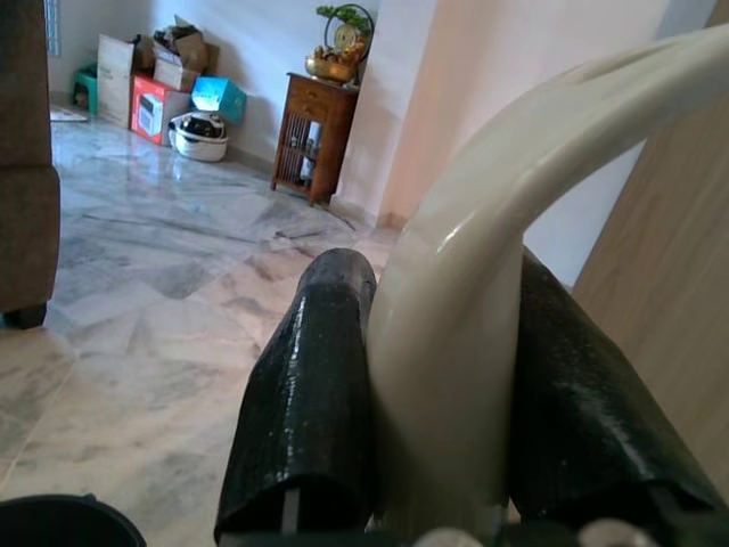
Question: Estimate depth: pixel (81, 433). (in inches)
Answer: Approximately 37.1 inches

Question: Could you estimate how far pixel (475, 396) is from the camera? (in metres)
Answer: Approximately 0.060 metres

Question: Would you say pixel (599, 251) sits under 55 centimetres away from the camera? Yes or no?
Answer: No

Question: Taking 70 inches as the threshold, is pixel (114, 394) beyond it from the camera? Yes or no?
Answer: No

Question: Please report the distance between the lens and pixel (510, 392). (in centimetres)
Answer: Approximately 6.1 centimetres

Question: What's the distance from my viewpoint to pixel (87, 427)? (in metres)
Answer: Approximately 0.959 metres

